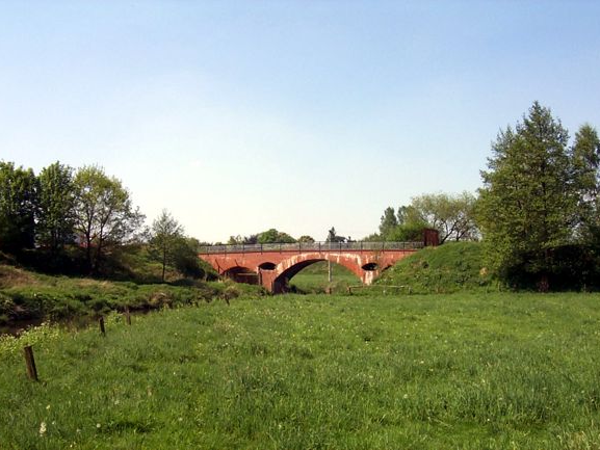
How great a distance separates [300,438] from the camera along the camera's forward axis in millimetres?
6386

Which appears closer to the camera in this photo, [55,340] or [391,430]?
[391,430]

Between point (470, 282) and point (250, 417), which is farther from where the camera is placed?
point (470, 282)

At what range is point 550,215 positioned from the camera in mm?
34681

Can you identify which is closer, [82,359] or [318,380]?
[318,380]

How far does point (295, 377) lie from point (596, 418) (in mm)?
5224

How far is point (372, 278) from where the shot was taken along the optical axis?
174ft

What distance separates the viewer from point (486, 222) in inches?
1527

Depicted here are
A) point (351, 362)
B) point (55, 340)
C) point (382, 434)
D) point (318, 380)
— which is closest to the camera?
point (382, 434)

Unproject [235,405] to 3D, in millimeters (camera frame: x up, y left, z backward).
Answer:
(-3076, 1094, -7753)

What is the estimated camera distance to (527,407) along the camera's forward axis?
7205 mm

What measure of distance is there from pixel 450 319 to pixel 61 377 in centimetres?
1462

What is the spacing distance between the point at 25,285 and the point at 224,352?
1298 inches

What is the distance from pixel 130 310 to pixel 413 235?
44.5m

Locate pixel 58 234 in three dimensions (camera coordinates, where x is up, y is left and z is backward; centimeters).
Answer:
(-100, 2534, -4803)

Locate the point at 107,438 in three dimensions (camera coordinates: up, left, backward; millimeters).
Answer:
(-3217, 2899, -6889)

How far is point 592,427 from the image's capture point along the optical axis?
6083mm

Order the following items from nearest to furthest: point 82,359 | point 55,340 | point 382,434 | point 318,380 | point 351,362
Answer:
point 382,434 → point 318,380 → point 351,362 → point 82,359 → point 55,340

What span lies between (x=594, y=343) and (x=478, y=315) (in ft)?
24.5

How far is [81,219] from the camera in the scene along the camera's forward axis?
49054mm

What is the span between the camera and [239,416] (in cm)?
732

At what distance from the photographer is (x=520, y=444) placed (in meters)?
6.03

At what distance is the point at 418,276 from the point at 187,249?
27176mm
